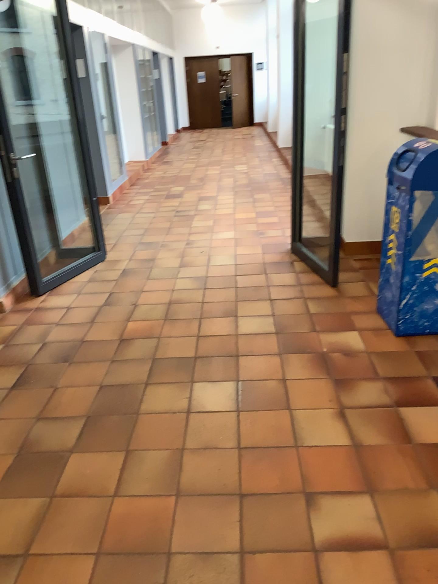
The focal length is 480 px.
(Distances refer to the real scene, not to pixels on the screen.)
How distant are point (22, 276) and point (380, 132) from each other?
9.80 ft

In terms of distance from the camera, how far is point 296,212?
4.13 meters

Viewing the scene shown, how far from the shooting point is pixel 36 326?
3.26 metres

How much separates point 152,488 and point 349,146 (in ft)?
9.50

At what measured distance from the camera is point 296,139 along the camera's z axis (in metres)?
4.05

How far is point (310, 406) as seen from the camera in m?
2.32

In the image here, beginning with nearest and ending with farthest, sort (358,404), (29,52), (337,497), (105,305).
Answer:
1. (337,497)
2. (358,404)
3. (105,305)
4. (29,52)

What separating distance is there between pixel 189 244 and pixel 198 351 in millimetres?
1980

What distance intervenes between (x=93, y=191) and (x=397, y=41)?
107 inches

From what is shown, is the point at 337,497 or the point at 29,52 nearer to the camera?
the point at 337,497

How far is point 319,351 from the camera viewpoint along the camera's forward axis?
277cm

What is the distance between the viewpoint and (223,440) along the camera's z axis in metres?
2.14

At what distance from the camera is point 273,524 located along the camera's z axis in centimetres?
172

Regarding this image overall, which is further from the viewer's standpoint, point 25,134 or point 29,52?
point 29,52

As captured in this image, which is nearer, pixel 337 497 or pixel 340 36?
pixel 337 497

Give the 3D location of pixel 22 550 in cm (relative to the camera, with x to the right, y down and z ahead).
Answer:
(-68, 92, 169)

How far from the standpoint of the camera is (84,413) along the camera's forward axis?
93.3 inches

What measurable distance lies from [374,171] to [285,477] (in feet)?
9.37

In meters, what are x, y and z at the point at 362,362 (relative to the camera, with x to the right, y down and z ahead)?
(0.79, 0.42, 2.63)

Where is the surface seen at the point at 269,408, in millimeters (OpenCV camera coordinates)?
(245, 589, 2326)

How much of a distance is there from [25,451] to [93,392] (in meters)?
0.46

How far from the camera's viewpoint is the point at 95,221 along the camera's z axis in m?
4.38

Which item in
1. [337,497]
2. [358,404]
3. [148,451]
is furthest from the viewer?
[358,404]
